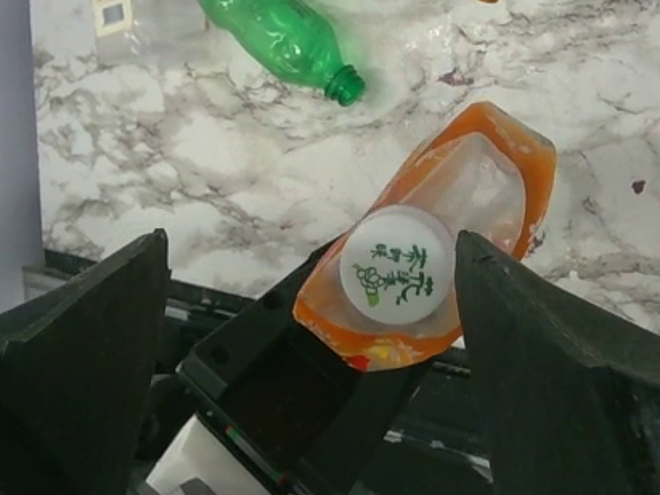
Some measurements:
**If a cloth were dragged sideways across the view toward the left, which would be the final one it met, the slim green bottle near (x=285, y=34) or the white bottle cap near (x=399, y=254)?**
the slim green bottle

**After a 90-degree counterclockwise rotation of the image, is the white bottle cap near (x=399, y=254) positioned above or below the slim green bottle near (x=285, y=34)?**
above

**When grasped by the same hand, would the white bottle cap near (x=399, y=254) stick out further from the fingers than the slim green bottle near (x=285, y=34)?**
no

**Which would need a smaller patch of clear table to be put down, the white bottle cap near (x=399, y=254) or the slim green bottle near (x=285, y=34)?**
the white bottle cap

